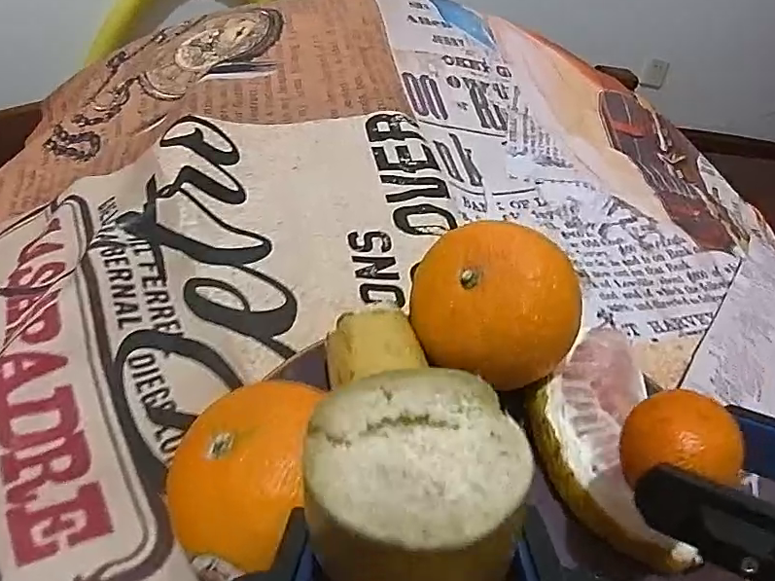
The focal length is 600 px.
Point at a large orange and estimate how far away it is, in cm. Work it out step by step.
Position in the image: (495, 296)
Endpoints: (413, 270), (577, 333)
Span in the image = √((577 - 413)² + (333 - 270)²) = 176 px
True span ≈ 6.6 cm
Distance = focal length × true span / span in the image = 600 × 6.6 / 176 = 22.5 cm
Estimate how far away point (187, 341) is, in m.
0.256
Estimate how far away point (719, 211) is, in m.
0.432
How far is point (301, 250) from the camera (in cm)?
30.4
